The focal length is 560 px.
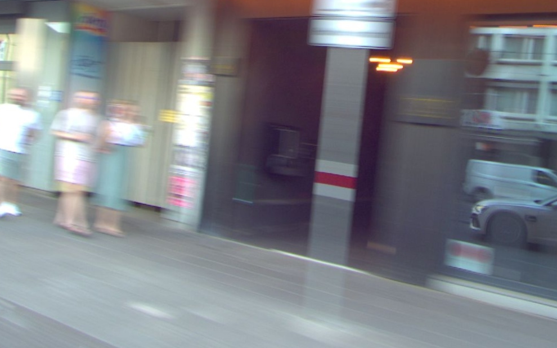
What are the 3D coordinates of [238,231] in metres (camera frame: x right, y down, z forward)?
(-0.57, 0.81, 8.20)

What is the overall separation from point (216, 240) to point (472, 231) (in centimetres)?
350

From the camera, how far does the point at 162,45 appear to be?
9.83 metres

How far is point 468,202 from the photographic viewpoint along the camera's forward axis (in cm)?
617

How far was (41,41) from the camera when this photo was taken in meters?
10.6

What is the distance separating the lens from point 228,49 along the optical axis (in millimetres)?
7912

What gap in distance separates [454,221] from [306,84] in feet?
13.6

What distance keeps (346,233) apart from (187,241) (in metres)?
3.05

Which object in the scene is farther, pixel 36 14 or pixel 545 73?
pixel 36 14

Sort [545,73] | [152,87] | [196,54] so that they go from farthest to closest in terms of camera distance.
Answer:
[152,87] > [196,54] > [545,73]

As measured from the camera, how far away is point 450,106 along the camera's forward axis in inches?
238

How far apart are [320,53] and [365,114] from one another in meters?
2.33

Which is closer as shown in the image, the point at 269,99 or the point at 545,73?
the point at 545,73

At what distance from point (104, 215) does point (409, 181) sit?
411 centimetres

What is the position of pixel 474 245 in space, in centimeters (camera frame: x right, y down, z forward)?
(222, 78, 614)

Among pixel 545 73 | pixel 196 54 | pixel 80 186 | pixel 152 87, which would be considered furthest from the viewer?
pixel 152 87

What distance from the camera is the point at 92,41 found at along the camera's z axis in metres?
10.5

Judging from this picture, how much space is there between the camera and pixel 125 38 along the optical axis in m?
11.2

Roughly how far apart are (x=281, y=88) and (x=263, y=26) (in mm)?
1156

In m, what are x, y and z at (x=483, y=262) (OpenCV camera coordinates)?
(2.37, 0.99, 6.27)

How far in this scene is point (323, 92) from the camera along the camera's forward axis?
9909 millimetres

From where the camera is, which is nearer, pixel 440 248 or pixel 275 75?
pixel 440 248

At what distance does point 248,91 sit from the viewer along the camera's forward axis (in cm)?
800
